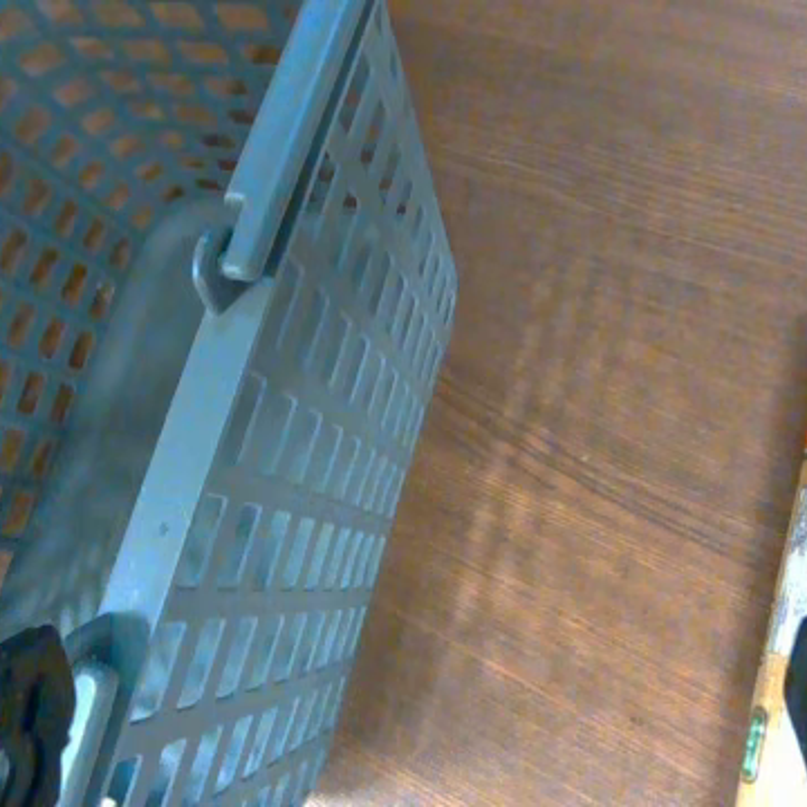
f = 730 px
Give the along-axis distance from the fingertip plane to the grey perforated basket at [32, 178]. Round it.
approximately 34 centimetres

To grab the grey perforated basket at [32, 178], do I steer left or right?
left

